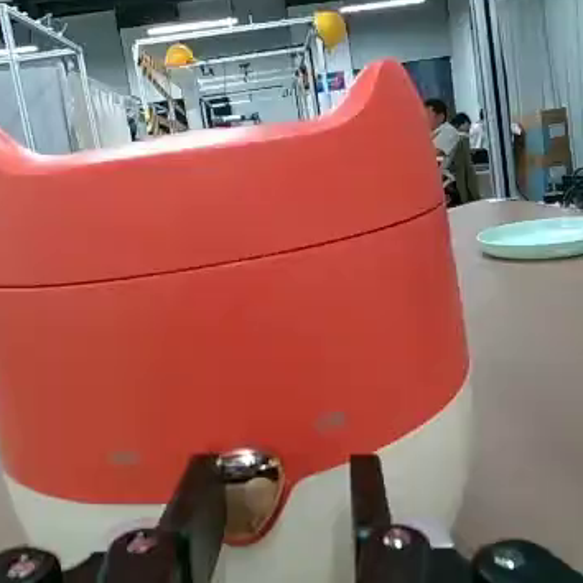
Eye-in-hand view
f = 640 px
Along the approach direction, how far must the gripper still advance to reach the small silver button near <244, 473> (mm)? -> Around 12 mm forward.
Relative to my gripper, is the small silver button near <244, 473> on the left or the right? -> Left.
